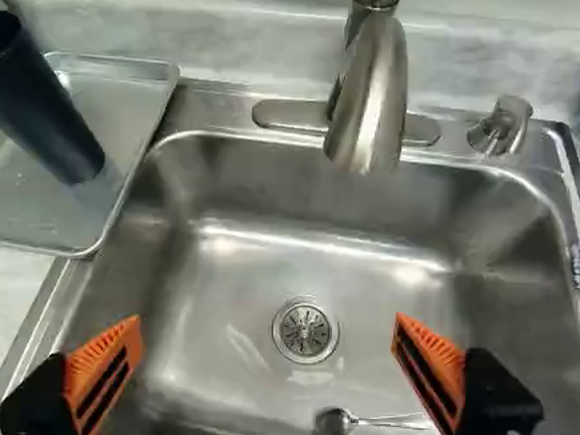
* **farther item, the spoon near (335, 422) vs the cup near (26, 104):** spoon
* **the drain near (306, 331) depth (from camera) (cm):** 53
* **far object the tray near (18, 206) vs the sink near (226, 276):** sink
